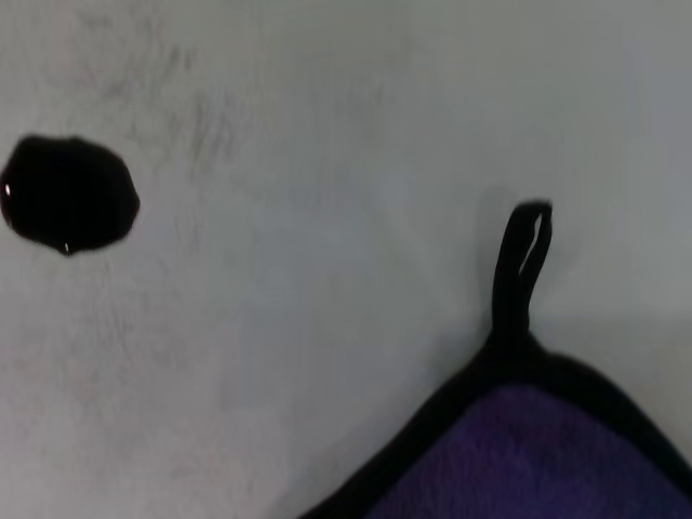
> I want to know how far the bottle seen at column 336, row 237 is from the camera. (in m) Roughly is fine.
not in the image
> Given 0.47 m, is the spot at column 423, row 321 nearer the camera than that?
yep
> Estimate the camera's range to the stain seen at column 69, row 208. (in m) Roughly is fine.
0.21
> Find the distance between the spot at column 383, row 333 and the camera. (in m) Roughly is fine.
0.22
